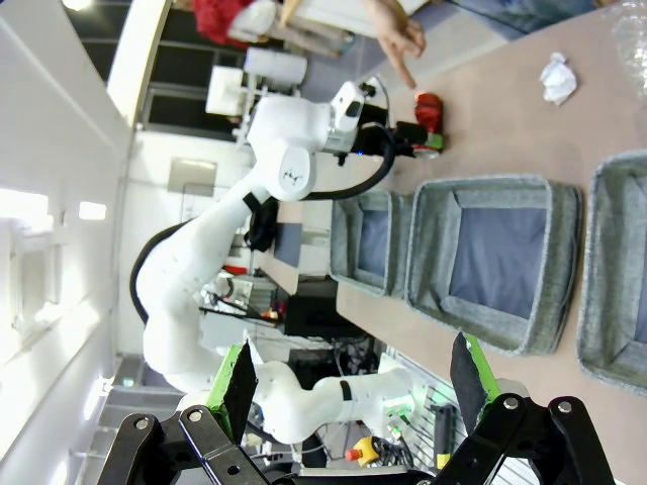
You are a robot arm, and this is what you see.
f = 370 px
camera to the spot at pixel <188, 181> longer than camera to the spot at pixel <164, 327>? -> yes
In terms of distance from the camera, by what margin does the spot at pixel <187, 196> exceed the spot at pixel <380, 131> (millimetres)? -> 4606
What's the distance to the spot at pixel <529, 257> from the camera position (millimetres)? -> 467
